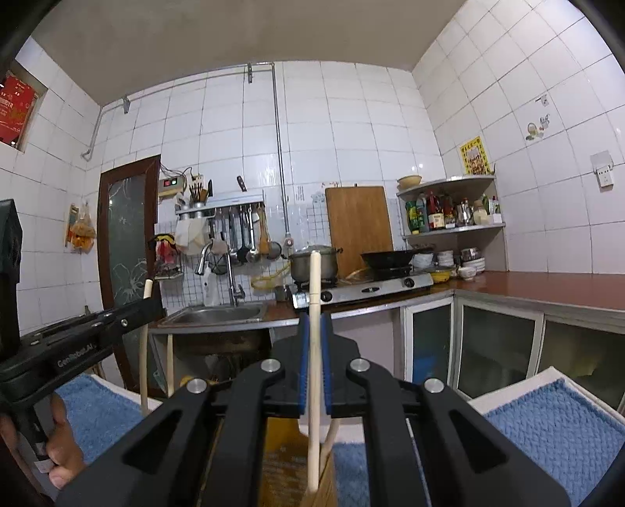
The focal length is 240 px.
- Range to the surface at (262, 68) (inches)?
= 60.3
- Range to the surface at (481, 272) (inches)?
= 52.2
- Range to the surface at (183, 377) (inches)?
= 40.6
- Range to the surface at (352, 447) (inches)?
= 9.1
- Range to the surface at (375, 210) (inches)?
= 62.7
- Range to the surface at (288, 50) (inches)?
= 56.2
